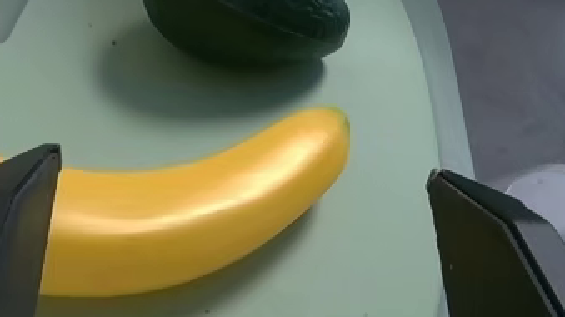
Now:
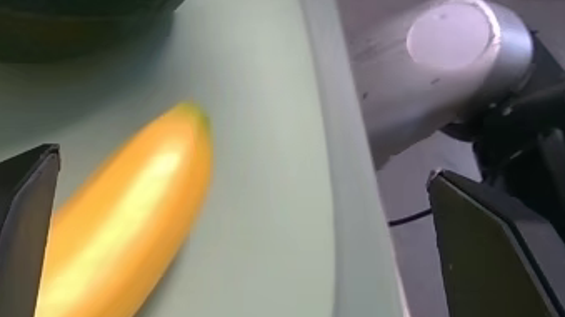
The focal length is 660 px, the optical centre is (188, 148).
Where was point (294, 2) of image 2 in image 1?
[423, 83]
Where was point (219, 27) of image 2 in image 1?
[359, 85]
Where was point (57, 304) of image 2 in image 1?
[216, 201]
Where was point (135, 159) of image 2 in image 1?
[289, 131]
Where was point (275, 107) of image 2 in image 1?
[399, 149]
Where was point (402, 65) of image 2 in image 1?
hidden
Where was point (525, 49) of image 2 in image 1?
out of view
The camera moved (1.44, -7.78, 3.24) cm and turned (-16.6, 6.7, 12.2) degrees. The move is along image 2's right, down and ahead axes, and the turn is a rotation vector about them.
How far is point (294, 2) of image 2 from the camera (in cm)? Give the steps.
Same point in image 1: (423, 83)
Lens distortion: small
With the camera's turn undone = (423, 83) rotated by (16.6, -6.7, -12.2) degrees = (314, -159)
Parallax in y = -159 - 2 = -161 px
Pixels from centre = -159 - 148 = -307 px
Depth = (focal length * move down - pixels from centre * move ahead) / parallax = (660 * (-7.78) - (-307) * 3.24) / (-161) = (-5134.8 - (-994.68)) / (-161) = -4140.12 / (-161) = 25.7 cm
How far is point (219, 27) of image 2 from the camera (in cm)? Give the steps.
Same point in image 1: (359, 85)
Lens distortion: small
With the camera's turn undone = (359, 85) rotated by (16.6, -6.7, -12.2) degrees = (250, -144)
Parallax in y = -144 - 27 = -171 px
Pixels from centre = -144 - 148 = -292 px
Depth = (focal length * move down - pixels from centre * move ahead) / parallax = (660 * (-7.78) - (-292) * 3.24) / (-171) = (-5134.8 - (-946.08)) / (-171) = -4188.72 / (-171) = 24.5 cm
